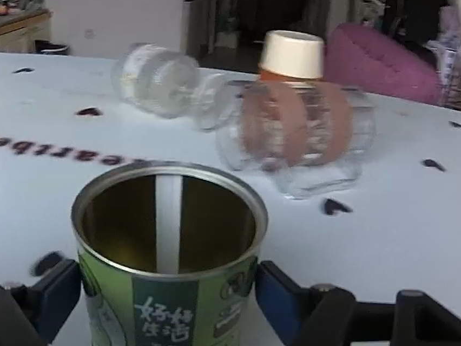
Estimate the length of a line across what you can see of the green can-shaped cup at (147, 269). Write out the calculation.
Actual size ≈ 5.4 cm
Endpoints: (81, 269), (254, 269)
Apparent size = 254 - 81 = 173 px
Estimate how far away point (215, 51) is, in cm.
390.1
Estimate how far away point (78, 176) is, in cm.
32.7
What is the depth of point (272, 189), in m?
0.320
